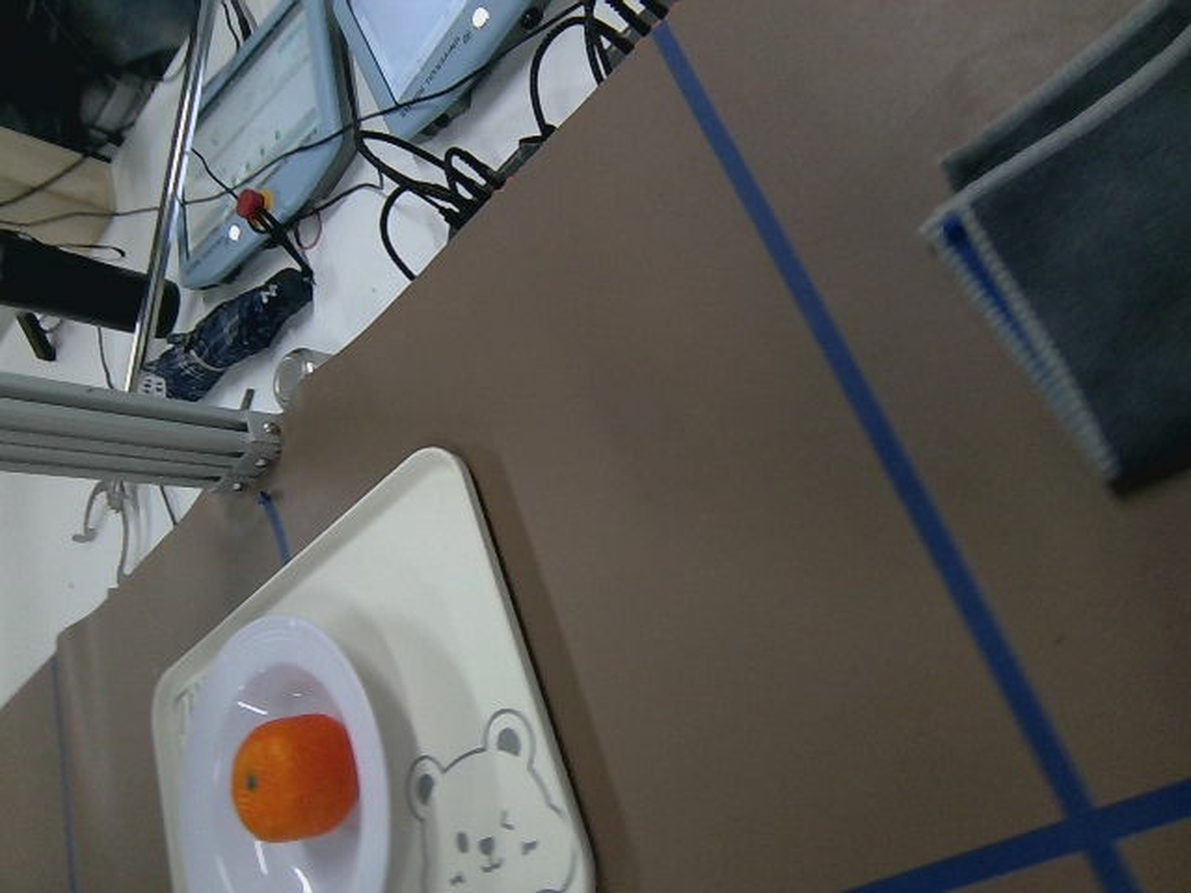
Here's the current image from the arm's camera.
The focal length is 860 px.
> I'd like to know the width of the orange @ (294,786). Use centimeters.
7.0 cm
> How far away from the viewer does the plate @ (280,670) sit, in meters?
0.564 m
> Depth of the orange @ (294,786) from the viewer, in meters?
0.475 m
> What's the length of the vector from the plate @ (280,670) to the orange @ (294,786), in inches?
4.2 in
